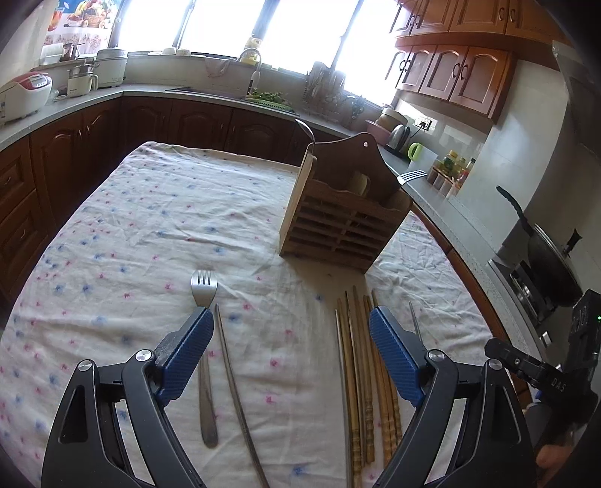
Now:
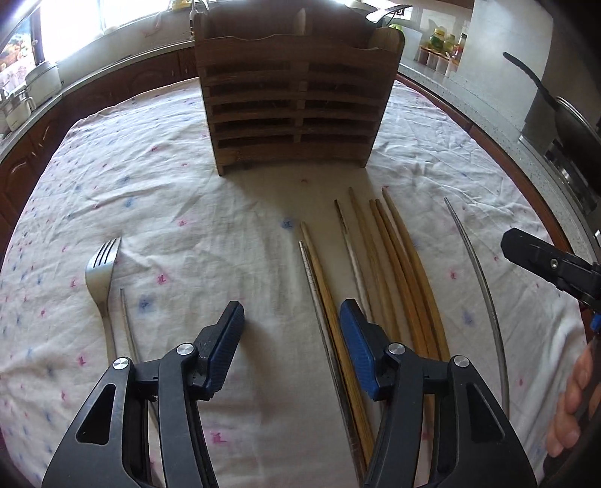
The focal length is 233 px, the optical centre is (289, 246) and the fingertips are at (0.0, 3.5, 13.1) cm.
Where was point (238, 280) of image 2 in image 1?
[291, 320]
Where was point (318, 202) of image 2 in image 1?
[335, 289]
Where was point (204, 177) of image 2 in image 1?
[270, 253]
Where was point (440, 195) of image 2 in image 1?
[407, 299]
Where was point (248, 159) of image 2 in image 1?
[301, 252]
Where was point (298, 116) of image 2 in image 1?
[339, 237]
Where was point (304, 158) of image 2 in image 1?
[332, 261]
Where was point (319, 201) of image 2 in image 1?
[336, 289]
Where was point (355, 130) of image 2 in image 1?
[367, 252]
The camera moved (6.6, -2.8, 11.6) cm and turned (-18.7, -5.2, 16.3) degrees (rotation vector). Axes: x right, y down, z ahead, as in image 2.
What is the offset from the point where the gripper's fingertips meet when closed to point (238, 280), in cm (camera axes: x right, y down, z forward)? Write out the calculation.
Match in image 1: (291, 320)
Lens distortion: small
Corrected for the turn = (291, 320) rotated by (18.7, 5.2, -16.3) degrees = (321, 236)
Disparity in x = 321 − 238 = 83 px
Pixels from centre = 321 − 289 = 32 px
Depth = (focal length × move right − pixels from centre × move ahead) ÷ disparity = (233 × 6.6 − 32 × 11.6) ÷ 83 = (1537.8 − 371.2) ÷ 83 = 1166.6 ÷ 83 = 14.1 cm
Right of the camera = (x − centre x) × depth ÷ focal length = (238 − 289) × 14.1 ÷ 233 = -3.1 cm
Down from the camera = (y − centre y) × depth ÷ focal length = (280 − 246) × 14.1 ÷ 233 = 2.1 cm
Offset = (right, down, depth) − fingertips = (-3.1, 2.1, 14.1) − (0.0, 3.5, 13.1) = (-3.1, -1.4, 1.0) cm
Would closing now pinch that exact spot? maybe
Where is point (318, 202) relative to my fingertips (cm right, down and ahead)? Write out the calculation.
Match in image 1: (335, 289)
Lens distortion: too large to triangulate
Estimated depth ≈ 17.4 cm
Right of the camera = (x − centre x) × depth ÷ focal length = (318 − 289) × 17.4 ÷ 233 = 2.2 cm
Down from the camera = (y − centre y) × depth ÷ focal length = (202 − 246) × 17.4 ÷ 233 = -3.3 cm
Offset = (right, down, depth) − fingertips = (2.2, -3.3, 17.4) − (0.0, 3.5, 13.1) = (2.2, -6.8, 4.3) cm
Would closing now pinch that exact spot? no
